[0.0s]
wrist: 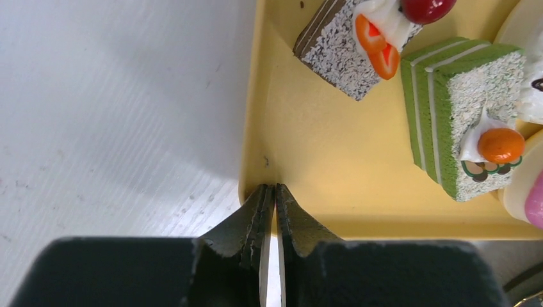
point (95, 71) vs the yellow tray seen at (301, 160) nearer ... point (95, 71)
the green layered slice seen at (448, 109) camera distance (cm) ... 10.6
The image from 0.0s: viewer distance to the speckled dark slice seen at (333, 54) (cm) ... 10.2
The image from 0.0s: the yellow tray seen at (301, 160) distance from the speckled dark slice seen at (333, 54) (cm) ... 5.6
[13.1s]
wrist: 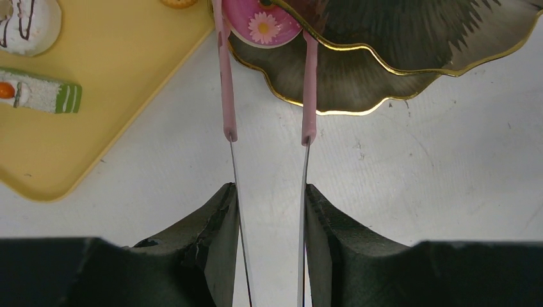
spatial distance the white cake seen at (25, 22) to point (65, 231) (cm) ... 20.2
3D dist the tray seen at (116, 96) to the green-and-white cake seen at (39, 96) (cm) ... 5.8
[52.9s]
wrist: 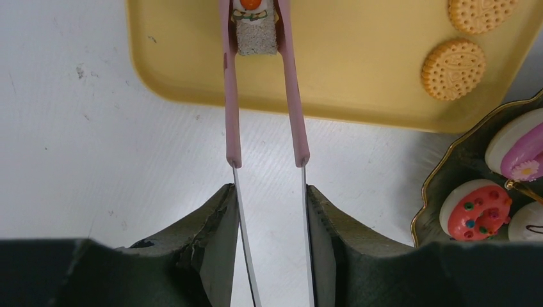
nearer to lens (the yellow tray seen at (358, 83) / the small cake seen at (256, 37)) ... small cake
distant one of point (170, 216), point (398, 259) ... point (170, 216)
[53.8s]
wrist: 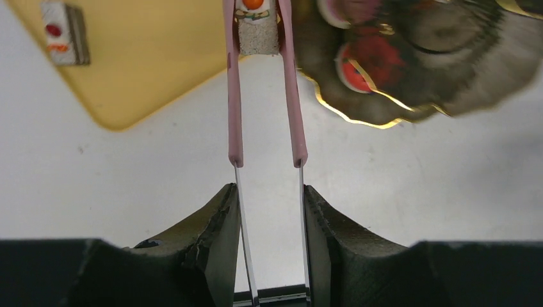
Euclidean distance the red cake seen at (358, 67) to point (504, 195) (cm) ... 30.2
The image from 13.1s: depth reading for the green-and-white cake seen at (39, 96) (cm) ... 23.0
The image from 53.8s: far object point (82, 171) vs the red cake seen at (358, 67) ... point (82, 171)
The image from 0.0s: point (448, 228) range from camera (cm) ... 17.3
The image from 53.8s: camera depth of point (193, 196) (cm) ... 39.2
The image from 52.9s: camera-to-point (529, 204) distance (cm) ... 29.6
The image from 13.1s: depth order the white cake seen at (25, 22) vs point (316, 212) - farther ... white cake seen at (25, 22)
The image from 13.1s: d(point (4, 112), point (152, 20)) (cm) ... 16.8
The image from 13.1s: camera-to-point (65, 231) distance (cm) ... 29.1
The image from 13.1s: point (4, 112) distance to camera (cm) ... 26.2
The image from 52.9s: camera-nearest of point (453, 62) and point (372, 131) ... point (453, 62)
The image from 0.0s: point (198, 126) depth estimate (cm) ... 12.7
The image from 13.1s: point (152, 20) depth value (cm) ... 25.7
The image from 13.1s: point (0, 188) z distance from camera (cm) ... 27.7
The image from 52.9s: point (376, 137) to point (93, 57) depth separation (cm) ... 4.6
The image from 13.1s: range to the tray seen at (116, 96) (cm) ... 26.7
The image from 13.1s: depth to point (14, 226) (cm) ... 28.6
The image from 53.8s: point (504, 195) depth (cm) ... 40.4
